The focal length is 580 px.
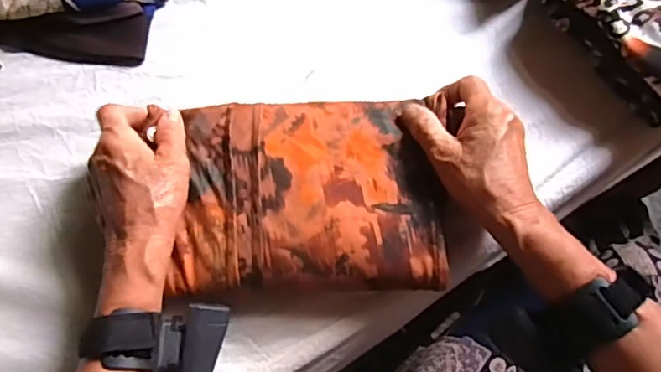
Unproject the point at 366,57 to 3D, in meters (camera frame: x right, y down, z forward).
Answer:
(0.032, -0.113, 0.506)

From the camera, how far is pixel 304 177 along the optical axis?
1.394 feet

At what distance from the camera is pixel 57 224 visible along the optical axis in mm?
463

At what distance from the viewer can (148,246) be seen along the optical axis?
37.9cm

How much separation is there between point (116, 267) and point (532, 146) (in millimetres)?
337

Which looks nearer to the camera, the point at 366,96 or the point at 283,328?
the point at 283,328

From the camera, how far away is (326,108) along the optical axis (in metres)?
0.449

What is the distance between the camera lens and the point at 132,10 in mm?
505

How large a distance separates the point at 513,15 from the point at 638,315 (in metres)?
0.280

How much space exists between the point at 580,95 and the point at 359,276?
10.53 inches

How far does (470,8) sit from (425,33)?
48mm

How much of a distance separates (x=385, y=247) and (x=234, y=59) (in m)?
0.224

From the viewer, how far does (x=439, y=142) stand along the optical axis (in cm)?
41.7

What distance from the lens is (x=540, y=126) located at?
487mm

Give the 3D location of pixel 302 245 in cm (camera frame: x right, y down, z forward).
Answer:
(-2.0, 4.3, 41.0)

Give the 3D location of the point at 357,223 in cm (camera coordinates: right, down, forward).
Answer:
(2.0, 2.7, 41.4)

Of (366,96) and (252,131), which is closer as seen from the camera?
(252,131)

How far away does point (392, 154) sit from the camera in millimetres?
444

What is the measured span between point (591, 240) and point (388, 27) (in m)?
0.401

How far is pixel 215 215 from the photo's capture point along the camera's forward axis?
1.389 feet
